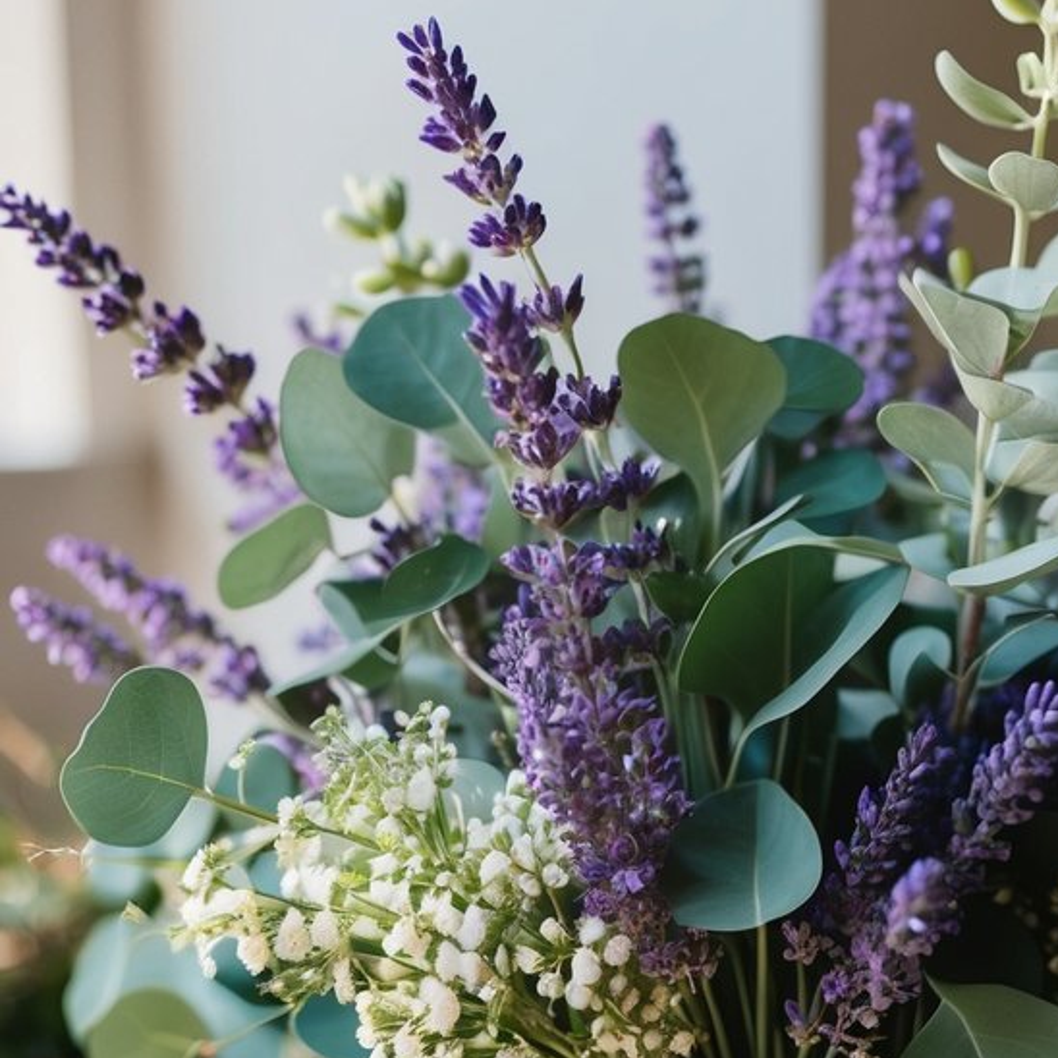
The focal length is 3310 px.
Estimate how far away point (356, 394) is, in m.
0.859
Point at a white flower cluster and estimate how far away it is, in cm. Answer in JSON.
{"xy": [446, 941], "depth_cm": 79.7}
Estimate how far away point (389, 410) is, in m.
0.851
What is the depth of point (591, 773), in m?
0.768
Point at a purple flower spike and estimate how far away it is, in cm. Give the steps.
Position in the image: (879, 263)
Edges: (860, 431), (900, 101)
Apparent span = sqrt((900 - 860)^2 + (431 - 101)^2) = 332 px
Actual span ≈ 9.5 cm
Distance = focal length * actual span / apparent span = 3310 * 9.5 / 332 = 94.7 cm
